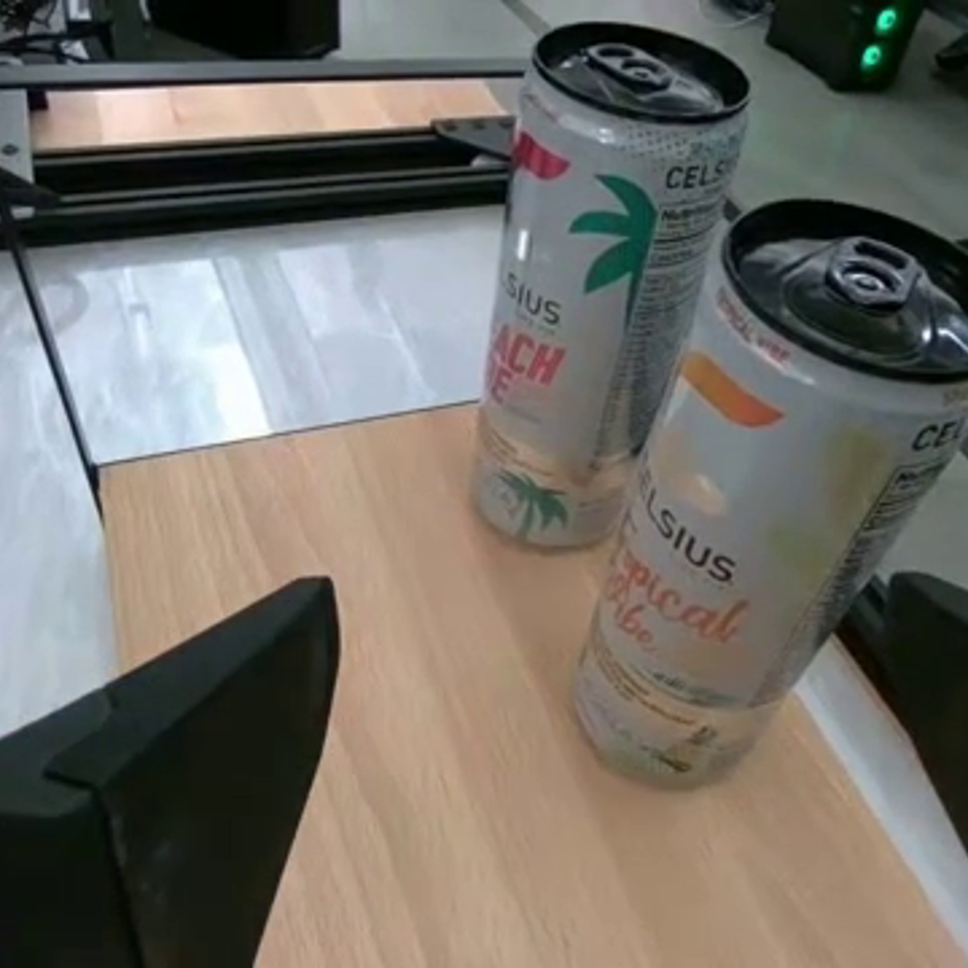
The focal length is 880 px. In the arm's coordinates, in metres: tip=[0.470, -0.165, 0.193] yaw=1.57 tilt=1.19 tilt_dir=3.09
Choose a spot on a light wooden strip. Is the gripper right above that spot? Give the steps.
Light wooden strip: pixel (488, 856)
Going straight down, the gripper lands: below the picture
Error right in the picture ≈ -0.004 m
Error up in the picture ≈ 0.037 m
Picture right, in the arm's axes = (cos(yaw), sin(yaw)) = (cos(1.57), sin(1.57)) = (0.001, 1.000)
Picture up, in the arm's axes = (-sin(yaw), cos(yaw)) = (-1.000, 0.001)
Move = error right × picture right + error up × picture up = -0.004 × (0.001, 1.000) + 0.037 × (-1.000, 0.001) = (-0.037, -0.004) m
Target = tip + move = (0.470, -0.165) + (-0.037, -0.004) = (0.433, -0.169) m
Length of the move = √((-0.037)² + (-0.004)²) = 0.037 m
Lined up (within 0.02 m)? 0.037 ≥ 0.02, so no
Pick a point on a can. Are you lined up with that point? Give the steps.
Can: pixel (851, 340)
Going straight down, the gripper lands: below the picture
Error right in the picture ≈ 0.045 m
Error up in the picture ≈ 0.061 m
Picture right, in the arm's axes = (cos(yaw), sin(yaw)) = (cos(1.57), sin(1.57)) = (0.001, 1.000)
Picture up, in the arm's axes = (-sin(yaw), cos(yaw)) = (-1.000, 0.001)
Move = error right × picture right + error up × picture up = 0.045 × (0.001, 1.000) + 0.061 × (-1.000, 0.001) = (-0.061, 0.045) m
Target = tip + move = (0.470, -0.165) + (-0.061, 0.045) = (0.409, -0.120) m
Length of the move = √((-0.061)² + 0.045²) = 0.076 m
Lined up (within 0.02 m)? 0.076 ≥ 0.02, so no
